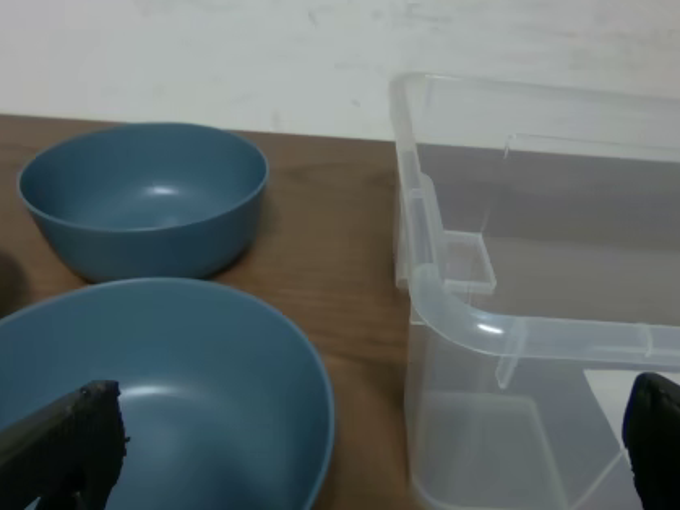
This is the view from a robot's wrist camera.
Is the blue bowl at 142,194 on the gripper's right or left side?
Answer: With respect to the fingers, the blue bowl at 142,194 is located on the left.
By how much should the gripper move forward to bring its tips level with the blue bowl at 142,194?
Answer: Counting only the direction the gripper points, the blue bowl at 142,194 is ahead of the jaw tips by 334mm.
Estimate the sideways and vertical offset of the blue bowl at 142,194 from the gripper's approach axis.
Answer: The alignment correction needed for the blue bowl at 142,194 in gripper coordinates is 186mm to the left and 103mm down.
